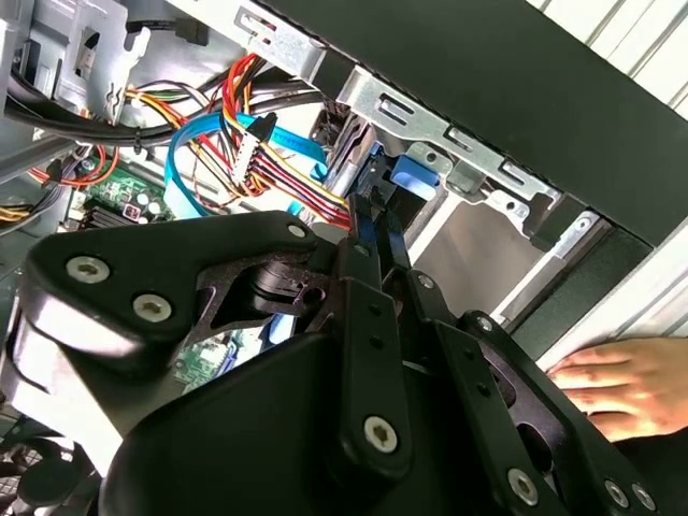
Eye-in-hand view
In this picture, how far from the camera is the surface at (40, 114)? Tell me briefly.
Estimated at 0.207 m.

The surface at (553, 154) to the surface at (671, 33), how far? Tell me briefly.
The distance is about 0.226 m.

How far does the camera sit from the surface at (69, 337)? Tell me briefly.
About 0.066 m from the camera.

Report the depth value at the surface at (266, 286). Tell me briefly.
The camera is 0.110 m from the surface at (266, 286).

